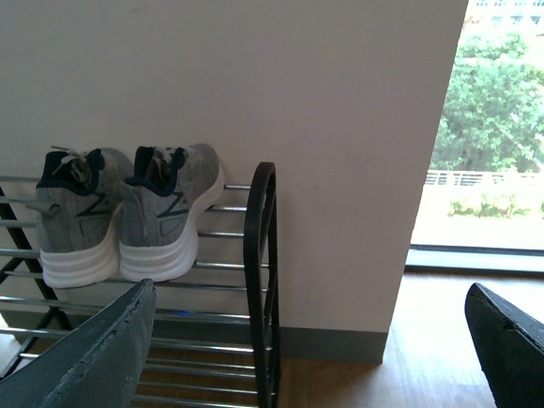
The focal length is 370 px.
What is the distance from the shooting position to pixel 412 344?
0.929 meters

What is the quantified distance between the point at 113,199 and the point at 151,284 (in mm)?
375

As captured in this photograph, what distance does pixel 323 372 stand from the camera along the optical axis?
34.19 inches

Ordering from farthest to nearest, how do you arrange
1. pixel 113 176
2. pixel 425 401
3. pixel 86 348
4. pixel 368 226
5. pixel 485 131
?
pixel 485 131
pixel 425 401
pixel 368 226
pixel 113 176
pixel 86 348

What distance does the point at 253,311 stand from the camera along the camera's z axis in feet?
1.347

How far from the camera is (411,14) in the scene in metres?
0.456

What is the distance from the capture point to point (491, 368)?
0.086 metres

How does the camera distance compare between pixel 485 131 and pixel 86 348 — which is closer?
pixel 86 348

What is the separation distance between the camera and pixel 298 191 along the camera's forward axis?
598 mm

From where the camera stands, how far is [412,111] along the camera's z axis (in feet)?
1.710

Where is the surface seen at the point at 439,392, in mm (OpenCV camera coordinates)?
(375, 422, 815)

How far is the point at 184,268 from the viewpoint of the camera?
419 mm

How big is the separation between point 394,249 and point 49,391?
25.54 inches

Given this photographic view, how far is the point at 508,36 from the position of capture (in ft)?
2.756

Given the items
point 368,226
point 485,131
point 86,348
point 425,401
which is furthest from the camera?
point 485,131

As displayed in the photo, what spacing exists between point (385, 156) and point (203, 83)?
0.285m

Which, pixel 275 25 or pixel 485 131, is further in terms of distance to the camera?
pixel 485 131

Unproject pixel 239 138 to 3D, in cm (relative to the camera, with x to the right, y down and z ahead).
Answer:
(-4.8, -9.8, 56.0)

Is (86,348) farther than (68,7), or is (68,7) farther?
(68,7)

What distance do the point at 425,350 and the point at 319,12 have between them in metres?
0.821

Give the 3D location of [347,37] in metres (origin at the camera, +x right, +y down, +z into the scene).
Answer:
(0.096, -0.213, 0.475)

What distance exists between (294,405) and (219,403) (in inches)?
6.45

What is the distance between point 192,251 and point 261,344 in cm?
13.5
